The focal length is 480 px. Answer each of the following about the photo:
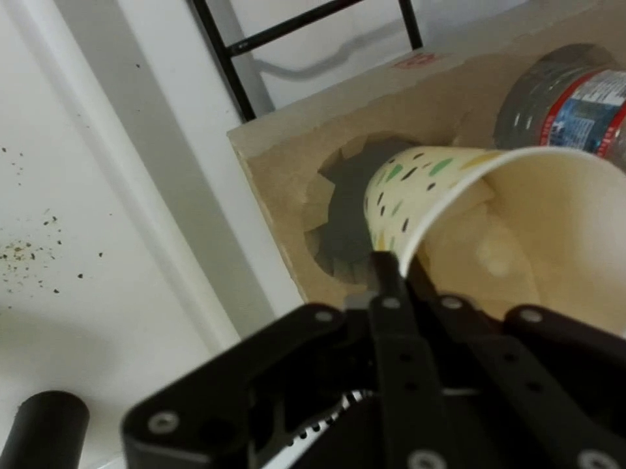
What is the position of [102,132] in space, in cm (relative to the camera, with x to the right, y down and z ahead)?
(-11.3, -5.5, 25.5)

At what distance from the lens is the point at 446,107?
0.231 metres

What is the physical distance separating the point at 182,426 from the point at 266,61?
0.287 m

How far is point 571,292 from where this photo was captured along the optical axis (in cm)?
19.5

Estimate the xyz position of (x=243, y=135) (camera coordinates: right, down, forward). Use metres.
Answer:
(-0.038, -0.054, 0.257)

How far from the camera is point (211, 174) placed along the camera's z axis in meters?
0.315

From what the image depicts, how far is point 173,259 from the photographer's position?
0.287m

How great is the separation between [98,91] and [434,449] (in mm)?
246

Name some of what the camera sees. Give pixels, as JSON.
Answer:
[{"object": "cup", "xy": [440, 187]}]

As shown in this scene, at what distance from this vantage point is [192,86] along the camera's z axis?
296 mm

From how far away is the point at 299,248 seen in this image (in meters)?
0.235

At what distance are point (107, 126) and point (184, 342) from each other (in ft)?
0.460

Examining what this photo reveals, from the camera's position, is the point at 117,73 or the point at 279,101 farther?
the point at 279,101

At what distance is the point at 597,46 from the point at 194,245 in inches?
10.09

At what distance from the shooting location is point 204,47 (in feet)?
0.959

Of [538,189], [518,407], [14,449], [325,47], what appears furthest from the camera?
[325,47]

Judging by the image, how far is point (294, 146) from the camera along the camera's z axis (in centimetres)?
21.7

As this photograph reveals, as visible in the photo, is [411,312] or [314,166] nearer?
[411,312]
